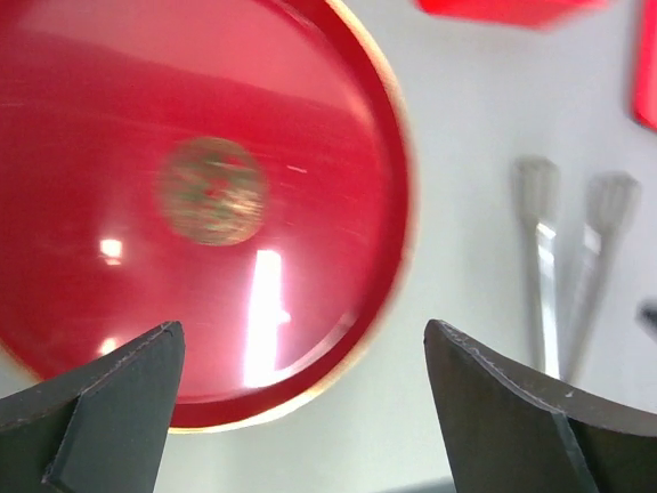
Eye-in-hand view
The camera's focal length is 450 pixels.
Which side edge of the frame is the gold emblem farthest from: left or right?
Right.
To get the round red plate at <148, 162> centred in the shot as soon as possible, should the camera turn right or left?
Left.
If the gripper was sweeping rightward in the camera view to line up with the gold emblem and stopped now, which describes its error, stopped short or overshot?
Overshot.
